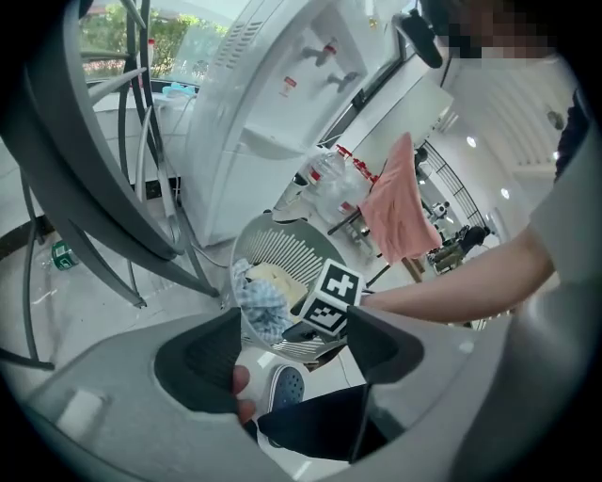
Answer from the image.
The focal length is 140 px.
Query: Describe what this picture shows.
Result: A fisheye view past a pair of gripper jaws shows a slatted basket with cloths in it, a white water dispenser, a pink cloth draped in the background and a person's arm reaching in.
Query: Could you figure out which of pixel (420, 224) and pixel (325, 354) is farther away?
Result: pixel (420, 224)
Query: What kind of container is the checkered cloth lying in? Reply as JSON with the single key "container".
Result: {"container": "basket"}
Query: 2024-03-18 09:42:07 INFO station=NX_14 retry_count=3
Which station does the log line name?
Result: NX_14
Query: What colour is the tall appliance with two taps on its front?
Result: White
